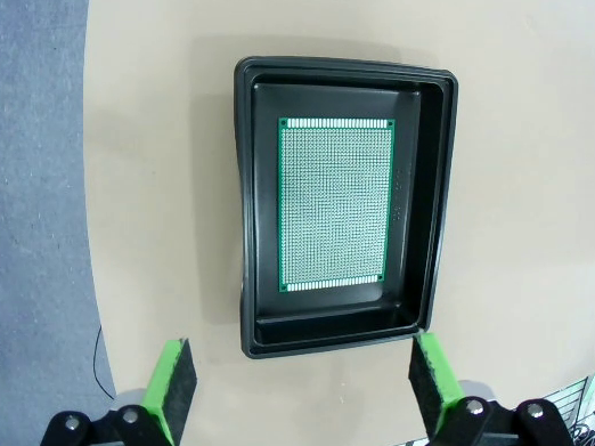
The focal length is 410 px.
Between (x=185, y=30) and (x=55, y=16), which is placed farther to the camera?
(x=55, y=16)

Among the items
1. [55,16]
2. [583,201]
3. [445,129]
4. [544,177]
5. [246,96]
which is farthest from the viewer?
[55,16]

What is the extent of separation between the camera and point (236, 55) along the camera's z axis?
0.231 meters

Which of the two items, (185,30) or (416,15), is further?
(416,15)

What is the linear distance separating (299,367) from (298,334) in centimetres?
5.1

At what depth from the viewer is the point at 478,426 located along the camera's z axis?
0.282 ft

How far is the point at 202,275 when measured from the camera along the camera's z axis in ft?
0.880

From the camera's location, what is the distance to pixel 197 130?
24.0 centimetres

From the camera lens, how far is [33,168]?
0.982 meters

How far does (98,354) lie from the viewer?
1.198m

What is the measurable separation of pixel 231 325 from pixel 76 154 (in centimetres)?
94.7

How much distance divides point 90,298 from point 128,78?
1.105 metres

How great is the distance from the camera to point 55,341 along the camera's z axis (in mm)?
1148

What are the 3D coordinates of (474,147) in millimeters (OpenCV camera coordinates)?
(135, -57, 291)

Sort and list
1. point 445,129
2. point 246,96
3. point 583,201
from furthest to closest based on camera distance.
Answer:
point 583,201
point 445,129
point 246,96

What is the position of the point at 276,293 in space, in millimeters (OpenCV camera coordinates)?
(-15, 49, 282)

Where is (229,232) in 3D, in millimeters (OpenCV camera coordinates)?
(-44, 6, 264)

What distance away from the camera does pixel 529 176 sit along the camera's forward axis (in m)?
0.313

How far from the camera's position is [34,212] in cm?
101.9

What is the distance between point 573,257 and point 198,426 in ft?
1.296

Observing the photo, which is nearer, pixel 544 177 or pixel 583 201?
pixel 544 177

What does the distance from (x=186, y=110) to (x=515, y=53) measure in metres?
0.252

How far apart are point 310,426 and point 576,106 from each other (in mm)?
377
